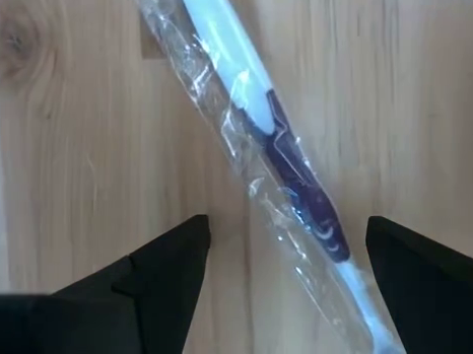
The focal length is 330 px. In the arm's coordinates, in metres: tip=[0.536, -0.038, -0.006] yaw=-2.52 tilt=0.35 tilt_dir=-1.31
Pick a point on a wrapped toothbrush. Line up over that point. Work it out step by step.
Wrapped toothbrush: at (272, 141)
Spot straight below the gripper: (290, 228)
Gap right in the image ≈ -0.007 m
Gap up in the image ≈ 0.028 m
Image right, in the arm's axes = (cos(yaw), sin(yaw)) = (cos(-2.52), sin(-2.52)) = (-0.813, -0.582)
Image up, in the arm's axes = (-sin(yaw), cos(yaw)) = (0.582, -0.813)
Move = gap right * image right + gap up * image up = -0.007 * (-0.813, -0.582) + 0.028 * (0.582, -0.813) = (0.022, -0.019) m
New position = tip + move = (0.536, -0.038) + (0.022, -0.019) = (0.558, -0.057) m
Distance to move = sqrt(0.022^2 + (-0.019)^2) = 0.029 m
Lined up before the move (within 0.02 m)? 0.029 >= 0.02, so no
